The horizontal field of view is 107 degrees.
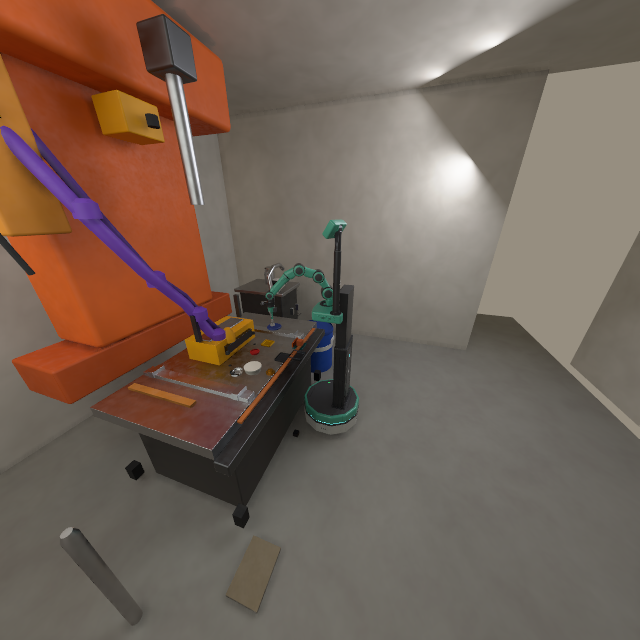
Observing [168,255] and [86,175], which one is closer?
[86,175]

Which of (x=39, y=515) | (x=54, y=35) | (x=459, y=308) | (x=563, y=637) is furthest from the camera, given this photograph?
(x=459, y=308)

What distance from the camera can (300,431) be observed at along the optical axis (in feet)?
7.539

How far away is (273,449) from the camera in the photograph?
80.34 inches

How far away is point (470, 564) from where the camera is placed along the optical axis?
4.677ft

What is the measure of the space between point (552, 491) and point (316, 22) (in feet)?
13.064

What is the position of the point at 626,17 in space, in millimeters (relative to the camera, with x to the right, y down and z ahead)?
(2241, -2212, 1715)

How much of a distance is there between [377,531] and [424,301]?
113.80 inches

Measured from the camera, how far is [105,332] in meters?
1.693

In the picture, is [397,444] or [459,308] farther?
[459,308]

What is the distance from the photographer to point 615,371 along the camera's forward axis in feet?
8.734

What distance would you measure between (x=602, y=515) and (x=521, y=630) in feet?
3.568

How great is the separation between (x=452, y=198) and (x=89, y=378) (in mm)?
4050

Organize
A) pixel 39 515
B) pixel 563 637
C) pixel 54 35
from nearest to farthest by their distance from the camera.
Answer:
pixel 54 35, pixel 563 637, pixel 39 515

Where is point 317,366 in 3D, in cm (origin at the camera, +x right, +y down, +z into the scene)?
(-3.3, 61.4, 309.9)

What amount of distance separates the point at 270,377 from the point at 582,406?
342.0cm

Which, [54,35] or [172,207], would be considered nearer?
[54,35]

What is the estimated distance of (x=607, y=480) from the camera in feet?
6.150

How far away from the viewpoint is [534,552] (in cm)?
147.6

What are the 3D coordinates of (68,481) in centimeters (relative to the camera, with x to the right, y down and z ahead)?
(-200.4, 128.7, 186.9)

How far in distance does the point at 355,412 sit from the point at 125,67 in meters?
2.940

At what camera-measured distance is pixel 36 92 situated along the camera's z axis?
4.090 feet

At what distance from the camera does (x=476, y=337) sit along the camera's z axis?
404.6cm
